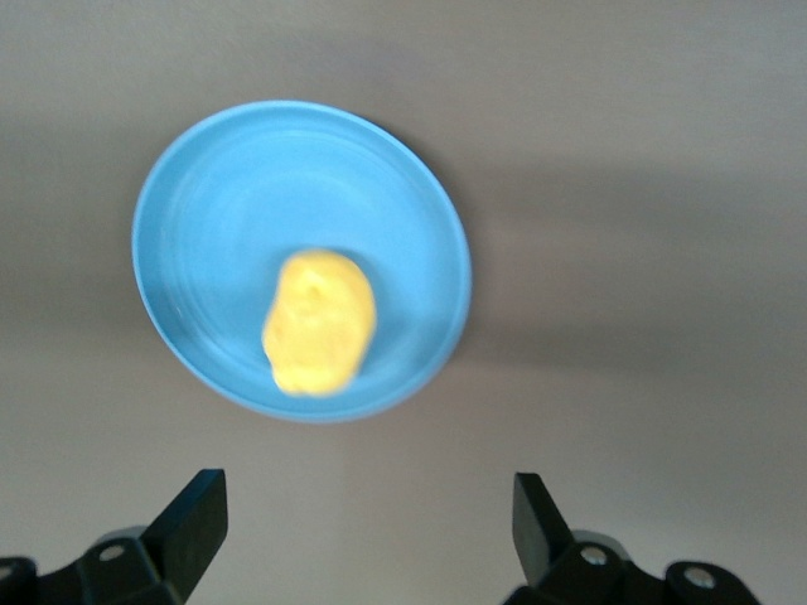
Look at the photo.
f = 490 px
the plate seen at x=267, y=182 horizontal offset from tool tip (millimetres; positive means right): -67
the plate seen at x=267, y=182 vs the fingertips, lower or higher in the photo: higher
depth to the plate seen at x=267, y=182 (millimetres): 278
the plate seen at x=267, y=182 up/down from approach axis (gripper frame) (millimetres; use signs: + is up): 116
